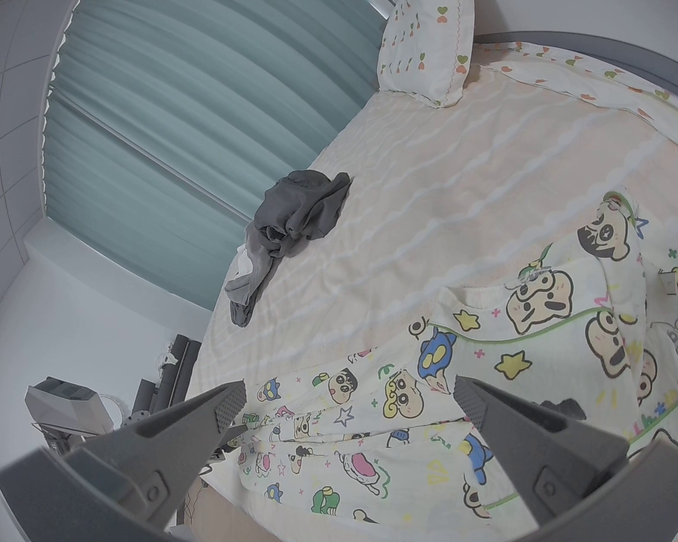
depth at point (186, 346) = 223.0 cm
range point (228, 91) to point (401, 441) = 170.9 cm
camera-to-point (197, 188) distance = 150.2 cm
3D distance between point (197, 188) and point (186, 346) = 182.1 cm
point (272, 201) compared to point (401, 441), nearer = point (401, 441)
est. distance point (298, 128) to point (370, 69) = 59.7 cm
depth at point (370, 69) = 108.3 cm
